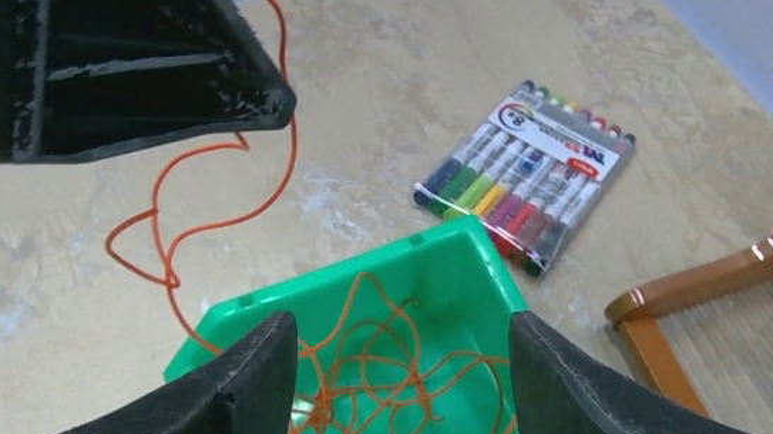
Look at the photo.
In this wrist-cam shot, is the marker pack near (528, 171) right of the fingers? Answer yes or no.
yes
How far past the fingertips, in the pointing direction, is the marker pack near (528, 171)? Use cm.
22.9
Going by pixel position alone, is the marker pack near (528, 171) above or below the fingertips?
above
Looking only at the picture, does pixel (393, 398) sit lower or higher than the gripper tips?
lower
